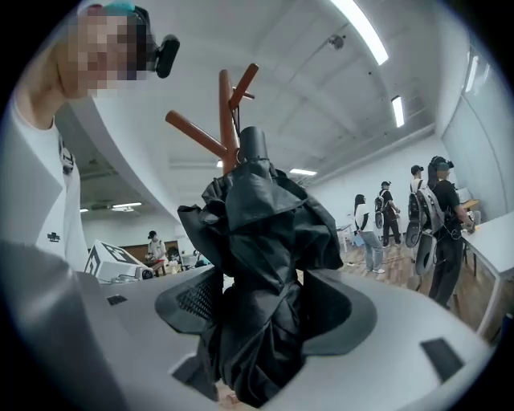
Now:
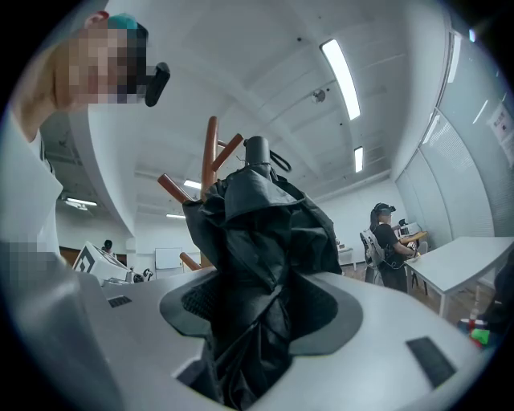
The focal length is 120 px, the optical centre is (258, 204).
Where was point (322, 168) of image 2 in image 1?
[359, 125]
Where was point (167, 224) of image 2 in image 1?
hidden
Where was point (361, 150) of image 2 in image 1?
[399, 100]
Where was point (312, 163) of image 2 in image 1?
[347, 121]
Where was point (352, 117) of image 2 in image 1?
[380, 63]
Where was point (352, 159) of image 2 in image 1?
[390, 112]
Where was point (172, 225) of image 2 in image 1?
hidden
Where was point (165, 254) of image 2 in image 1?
hidden
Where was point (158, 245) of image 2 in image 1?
hidden
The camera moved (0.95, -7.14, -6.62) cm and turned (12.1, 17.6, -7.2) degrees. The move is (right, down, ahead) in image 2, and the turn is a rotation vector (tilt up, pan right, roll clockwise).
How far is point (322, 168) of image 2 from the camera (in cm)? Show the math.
Same point in image 1: (359, 125)
Lens distortion: too large to triangulate
Estimated depth ≈ 458.9 cm
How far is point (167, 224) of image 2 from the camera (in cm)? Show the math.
Same point in image 1: hidden, so can't triangulate
Estimated depth ≈ 453.5 cm
